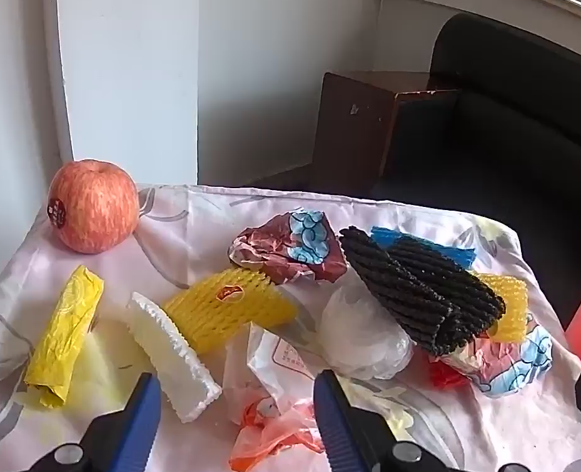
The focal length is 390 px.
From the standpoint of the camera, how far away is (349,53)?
139.0 centimetres

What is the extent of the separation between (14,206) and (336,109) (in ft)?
2.332

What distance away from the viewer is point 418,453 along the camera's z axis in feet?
0.245

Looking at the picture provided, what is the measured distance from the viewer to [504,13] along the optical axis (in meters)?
1.025

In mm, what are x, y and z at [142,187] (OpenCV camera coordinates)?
(-147, -51, 367)

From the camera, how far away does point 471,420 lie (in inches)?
8.58

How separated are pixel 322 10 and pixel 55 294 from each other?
127.8cm

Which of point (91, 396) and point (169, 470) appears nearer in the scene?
point (169, 470)

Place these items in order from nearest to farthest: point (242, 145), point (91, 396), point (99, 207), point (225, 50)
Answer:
point (91, 396), point (99, 207), point (225, 50), point (242, 145)

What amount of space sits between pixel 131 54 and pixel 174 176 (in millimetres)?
285

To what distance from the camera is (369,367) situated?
0.737ft

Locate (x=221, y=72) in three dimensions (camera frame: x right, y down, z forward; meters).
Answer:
(-0.183, -0.472, 1.021)

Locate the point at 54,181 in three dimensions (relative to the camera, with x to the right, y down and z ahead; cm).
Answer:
(-19.1, -5.1, 27.4)

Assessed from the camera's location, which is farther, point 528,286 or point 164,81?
point 164,81

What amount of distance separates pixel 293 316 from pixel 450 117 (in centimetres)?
101.3

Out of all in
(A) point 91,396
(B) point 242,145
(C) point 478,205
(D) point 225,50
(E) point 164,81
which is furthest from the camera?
(B) point 242,145

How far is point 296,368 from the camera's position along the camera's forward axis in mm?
195

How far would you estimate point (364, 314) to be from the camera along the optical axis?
0.213m

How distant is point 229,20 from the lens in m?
0.950

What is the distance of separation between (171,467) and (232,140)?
1.104 meters

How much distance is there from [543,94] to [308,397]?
117.7 centimetres

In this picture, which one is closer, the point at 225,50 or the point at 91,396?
the point at 91,396

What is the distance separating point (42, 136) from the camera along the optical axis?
0.620 m
